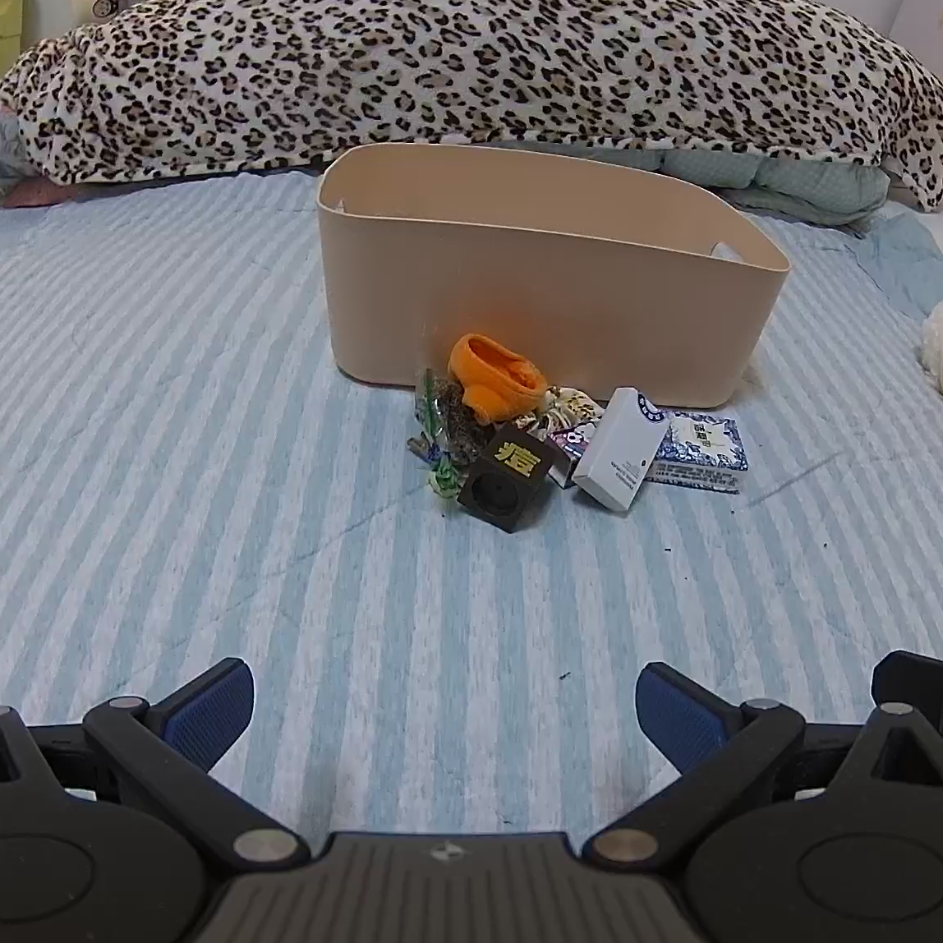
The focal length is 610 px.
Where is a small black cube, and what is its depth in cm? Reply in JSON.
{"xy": [508, 475], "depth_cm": 28.3}
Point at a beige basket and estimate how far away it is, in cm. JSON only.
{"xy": [590, 267], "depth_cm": 29.9}
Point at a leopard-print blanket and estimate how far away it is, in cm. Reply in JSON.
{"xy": [210, 78], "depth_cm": 58.2}
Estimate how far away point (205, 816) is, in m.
0.06
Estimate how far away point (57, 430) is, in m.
0.33
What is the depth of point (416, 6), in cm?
53.1
